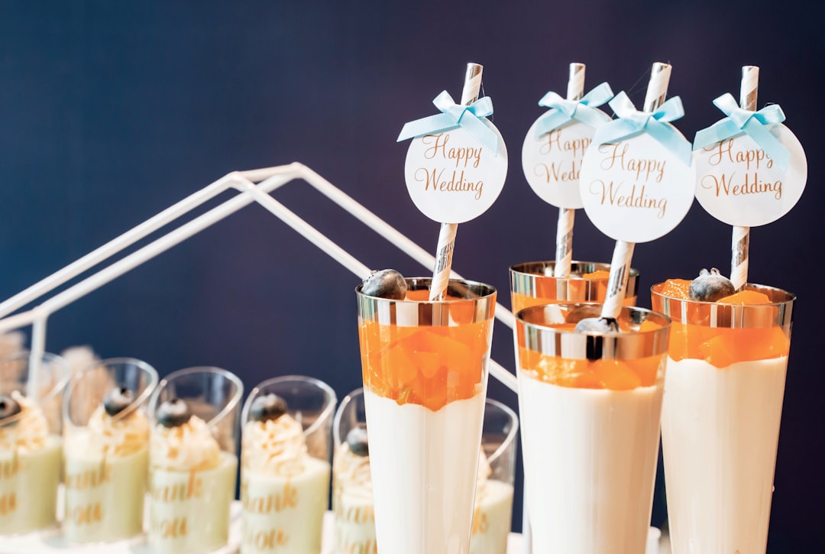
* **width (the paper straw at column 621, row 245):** 5 millimeters
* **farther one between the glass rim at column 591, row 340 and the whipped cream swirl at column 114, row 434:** The whipped cream swirl
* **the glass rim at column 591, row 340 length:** 50 millimeters
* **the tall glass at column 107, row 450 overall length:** 92 millimeters
